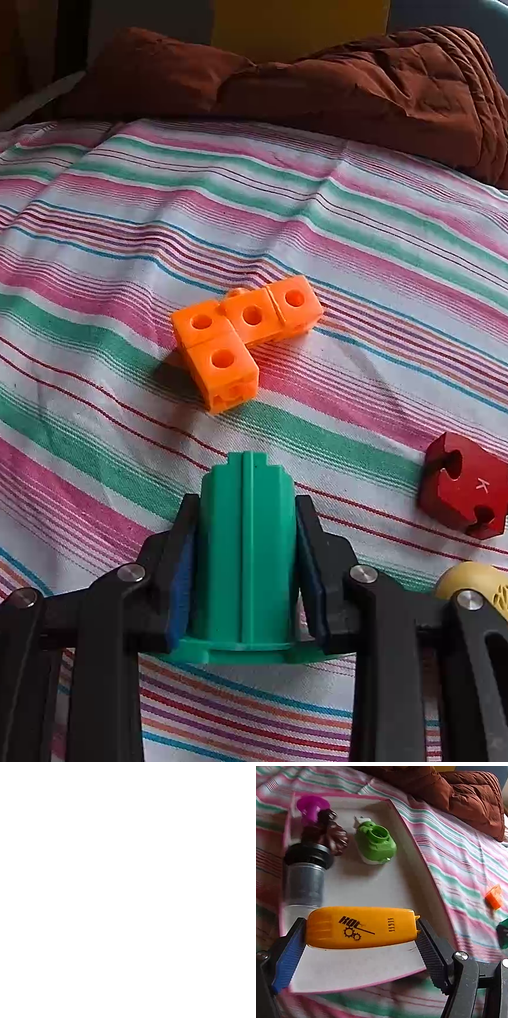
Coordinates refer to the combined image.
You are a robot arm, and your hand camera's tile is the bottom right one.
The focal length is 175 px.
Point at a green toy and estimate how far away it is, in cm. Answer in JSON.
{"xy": [376, 843], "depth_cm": 22.5}
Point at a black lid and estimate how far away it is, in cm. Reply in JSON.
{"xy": [308, 855], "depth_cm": 17.3}
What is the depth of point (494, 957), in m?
0.205
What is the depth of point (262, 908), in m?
0.175
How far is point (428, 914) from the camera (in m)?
0.221
